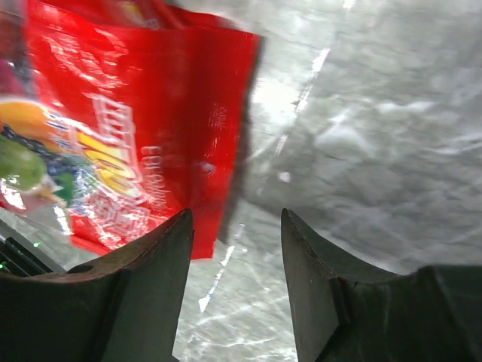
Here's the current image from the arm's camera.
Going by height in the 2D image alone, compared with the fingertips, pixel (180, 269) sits lower.
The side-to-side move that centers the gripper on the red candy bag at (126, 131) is 4.1cm to the left.
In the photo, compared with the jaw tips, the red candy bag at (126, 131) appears higher.
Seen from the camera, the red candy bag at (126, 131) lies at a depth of 11.2cm.
